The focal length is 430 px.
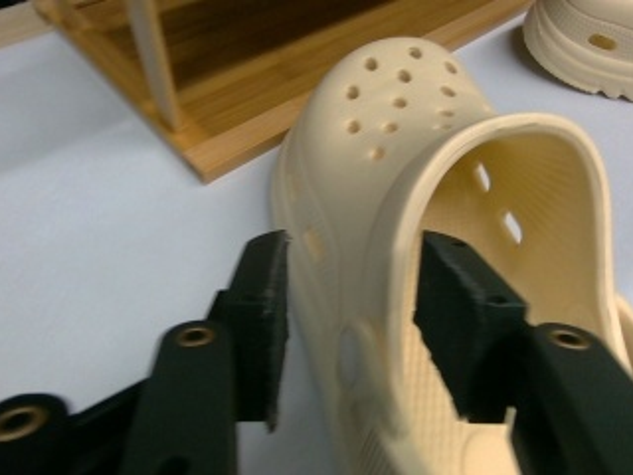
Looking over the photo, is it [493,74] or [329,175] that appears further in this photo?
[493,74]

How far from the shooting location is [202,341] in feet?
0.224

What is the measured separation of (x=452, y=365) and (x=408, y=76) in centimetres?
14.5

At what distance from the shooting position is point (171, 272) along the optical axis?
0.676 feet

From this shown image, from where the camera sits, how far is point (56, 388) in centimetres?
17.3

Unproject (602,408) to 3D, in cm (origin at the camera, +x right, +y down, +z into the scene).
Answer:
(3.6, 2.2, 5.4)

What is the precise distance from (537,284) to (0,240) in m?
0.246

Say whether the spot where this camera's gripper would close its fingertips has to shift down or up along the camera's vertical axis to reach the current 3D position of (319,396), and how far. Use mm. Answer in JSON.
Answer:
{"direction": "down", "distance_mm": 58}

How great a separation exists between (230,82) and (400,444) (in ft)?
0.831

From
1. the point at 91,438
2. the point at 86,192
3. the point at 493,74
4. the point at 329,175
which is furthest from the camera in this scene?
the point at 493,74

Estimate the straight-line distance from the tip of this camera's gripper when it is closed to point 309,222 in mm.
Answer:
62

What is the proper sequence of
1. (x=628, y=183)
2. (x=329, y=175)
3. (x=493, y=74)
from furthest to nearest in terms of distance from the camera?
(x=493, y=74), (x=628, y=183), (x=329, y=175)

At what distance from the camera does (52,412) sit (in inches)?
2.26

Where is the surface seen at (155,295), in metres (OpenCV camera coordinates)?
(-0.075, 0.027, 0.199)

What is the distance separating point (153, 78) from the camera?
22.2cm

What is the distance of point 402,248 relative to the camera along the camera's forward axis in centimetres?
9.4

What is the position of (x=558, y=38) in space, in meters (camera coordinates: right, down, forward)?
(0.168, -0.138, 0.296)

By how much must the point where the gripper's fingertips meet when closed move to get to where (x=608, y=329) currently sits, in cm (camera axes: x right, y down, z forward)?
(7.8, 2.0, 1.5)

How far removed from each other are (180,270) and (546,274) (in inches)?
6.28

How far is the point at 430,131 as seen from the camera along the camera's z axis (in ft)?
0.536

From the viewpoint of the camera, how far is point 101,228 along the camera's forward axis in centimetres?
21.7

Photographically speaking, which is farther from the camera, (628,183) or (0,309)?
(628,183)

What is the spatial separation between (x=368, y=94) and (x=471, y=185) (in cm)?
6.1

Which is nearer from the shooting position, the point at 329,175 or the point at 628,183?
the point at 329,175

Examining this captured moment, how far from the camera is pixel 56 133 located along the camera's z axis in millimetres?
252

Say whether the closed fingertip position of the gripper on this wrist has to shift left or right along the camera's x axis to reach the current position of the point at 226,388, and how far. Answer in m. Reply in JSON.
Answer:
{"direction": "left", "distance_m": 0.022}

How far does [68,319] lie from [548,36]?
0.344m
